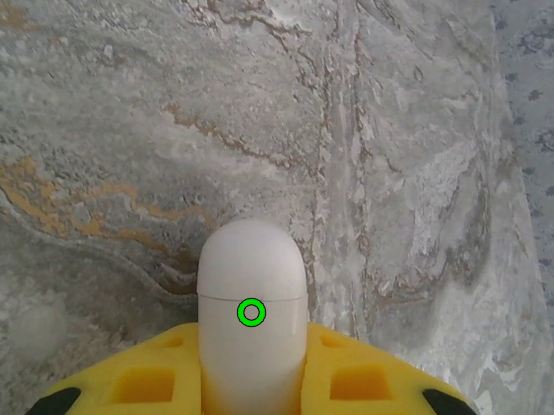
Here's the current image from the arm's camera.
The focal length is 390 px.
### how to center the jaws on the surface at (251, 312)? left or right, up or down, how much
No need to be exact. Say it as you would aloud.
Right by zero millimetres, up by twenty-six millimetres.

